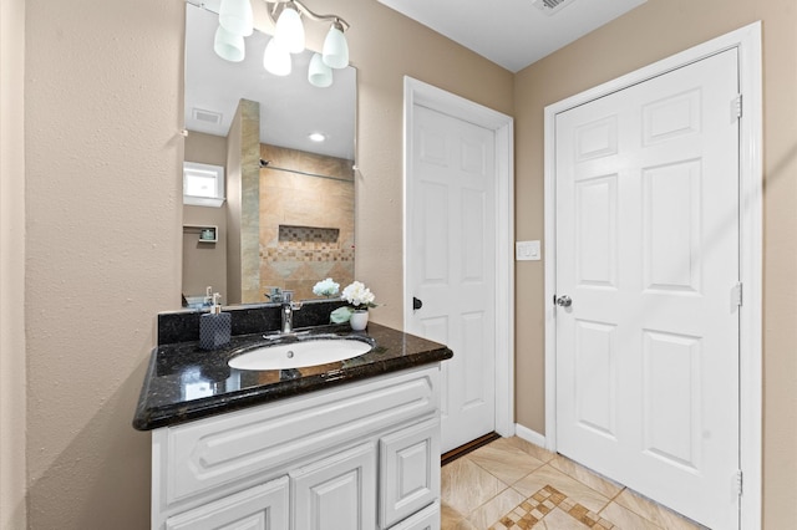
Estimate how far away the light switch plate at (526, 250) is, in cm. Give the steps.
Edge pixels: (515, 250), (541, 250)
Physical span ≈ 16.9 cm
Span in pixels = 541 − 515 = 26 px
Focal length ≈ 340 px
Depth = focal length × physical span / span in pixels = 340 × 16.9 / 26 = 221.0 cm
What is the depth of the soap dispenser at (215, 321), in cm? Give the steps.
Edge pixels: (215, 292), (215, 349)
Physical span ≈ 19.4 cm
Span in pixels = 349 − 292 = 57 px
Depth = focal length × physical span / span in pixels = 340 × 19.4 / 57 = 115.7 cm
